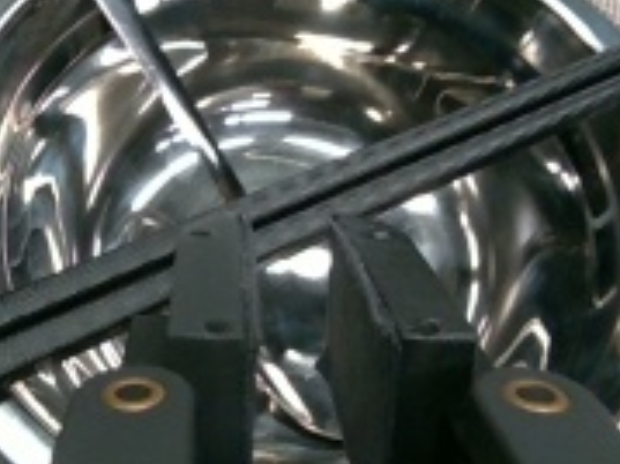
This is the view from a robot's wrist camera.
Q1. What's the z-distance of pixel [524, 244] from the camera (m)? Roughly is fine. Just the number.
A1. 0.16

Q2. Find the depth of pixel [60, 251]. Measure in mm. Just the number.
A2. 150

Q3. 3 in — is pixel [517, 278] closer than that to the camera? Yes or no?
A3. No

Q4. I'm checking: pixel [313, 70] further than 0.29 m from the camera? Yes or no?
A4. No

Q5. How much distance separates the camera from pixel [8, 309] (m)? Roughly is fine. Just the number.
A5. 0.09

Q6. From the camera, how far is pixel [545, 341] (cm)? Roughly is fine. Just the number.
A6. 15

